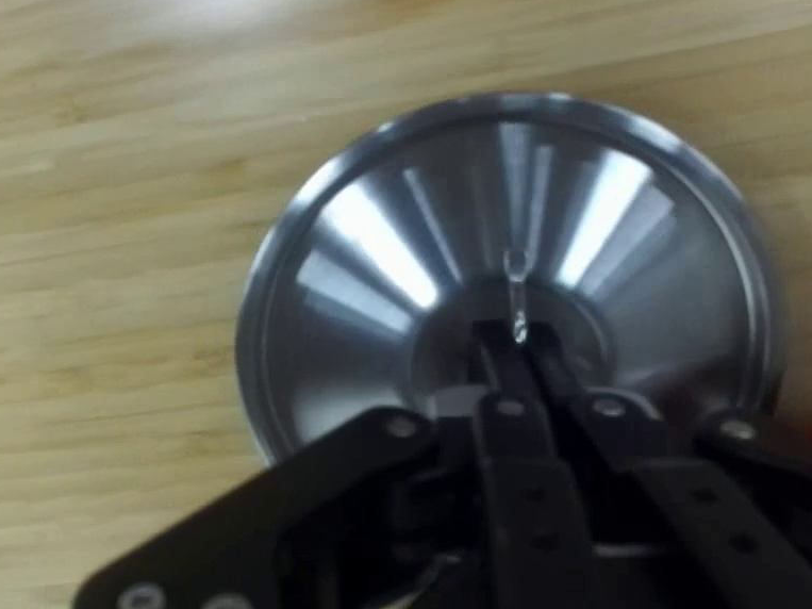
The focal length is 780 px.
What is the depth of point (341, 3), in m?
0.178
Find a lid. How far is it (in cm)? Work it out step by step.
Position in the image: (480, 213)
Endpoints: (246, 291), (759, 241)
Span in the image = √((759 − 246)² + (291 − 241)²) = 515 px
Physical span ≈ 11.5 cm
Distance from the camera = focal length × physical span / span in the image = 780 × 11.5 / 515 = 17.4 cm
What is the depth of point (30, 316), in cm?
21.8
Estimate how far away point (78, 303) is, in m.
0.215
